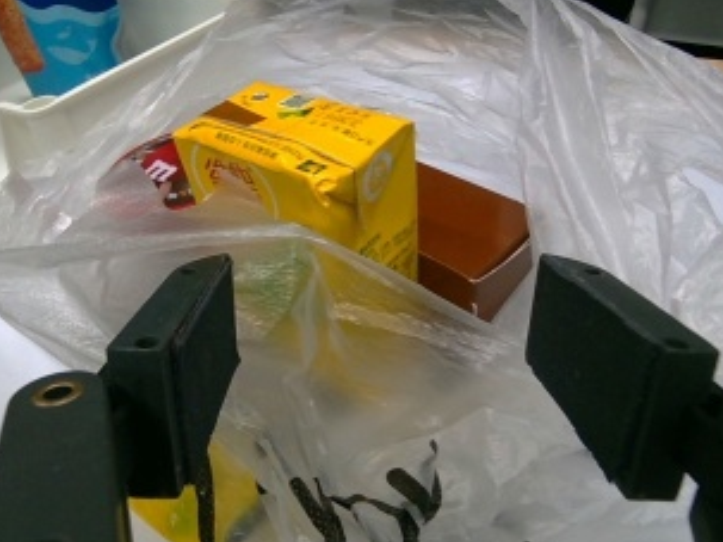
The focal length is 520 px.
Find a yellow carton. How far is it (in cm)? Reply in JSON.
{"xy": [316, 151], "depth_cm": 13.9}
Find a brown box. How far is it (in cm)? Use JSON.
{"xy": [473, 225], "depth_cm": 19.4}
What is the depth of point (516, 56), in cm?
24.7
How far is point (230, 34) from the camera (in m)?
0.28
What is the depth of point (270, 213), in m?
0.15
